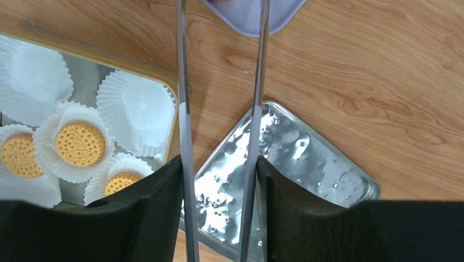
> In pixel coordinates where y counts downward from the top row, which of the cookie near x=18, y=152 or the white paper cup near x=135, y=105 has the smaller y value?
The white paper cup.
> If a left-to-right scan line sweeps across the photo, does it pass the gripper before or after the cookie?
After.
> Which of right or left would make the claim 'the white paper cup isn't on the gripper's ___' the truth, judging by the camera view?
Right.
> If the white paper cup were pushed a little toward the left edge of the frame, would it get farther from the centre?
Yes.
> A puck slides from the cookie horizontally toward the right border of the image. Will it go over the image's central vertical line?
Yes.
